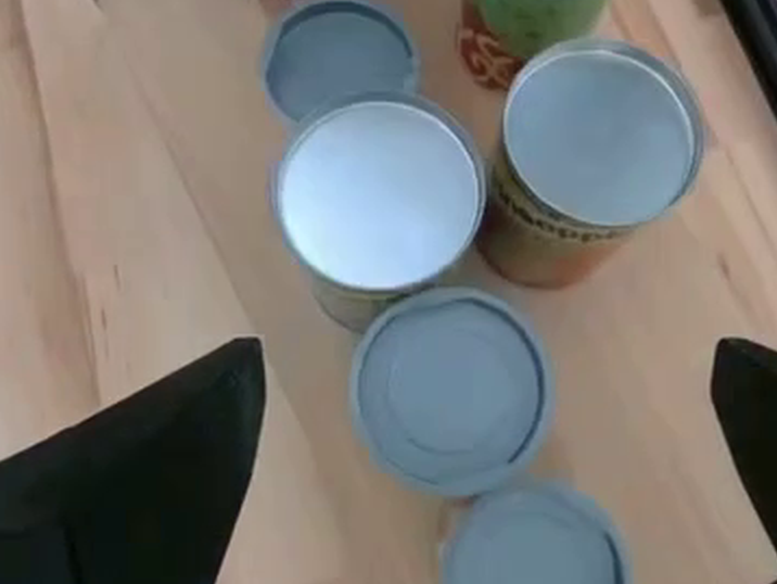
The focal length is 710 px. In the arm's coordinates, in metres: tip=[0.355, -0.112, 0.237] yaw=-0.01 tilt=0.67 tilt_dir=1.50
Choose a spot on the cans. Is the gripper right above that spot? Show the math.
Cans: at (380, 194)
Spot straight below the gripper: (449, 419)
Offset right in the image: about -0.023 m
Offset up in the image: about 0.068 m
Image right, in the arm's axes = (cos(yaw), sin(yaw)) = (cos(-0.01), sin(-0.01)) = (1.000, -0.010)
Image up, in the arm's axes = (-sin(yaw), cos(yaw)) = (0.010, 1.000)
Move = offset right * image right + offset up * image up = -0.023 * (1.000, -0.010) + 0.068 * (0.010, 1.000) = (-0.022, 0.068) m
Target = tip + move = (0.355, -0.112) + (-0.022, 0.068) = (0.333, -0.044) m
Length of the move = sqrt((-0.022)^2 + 0.068^2) = 0.071 m
Lined up (within 0.02 m)? 0.071 >= 0.02, so no
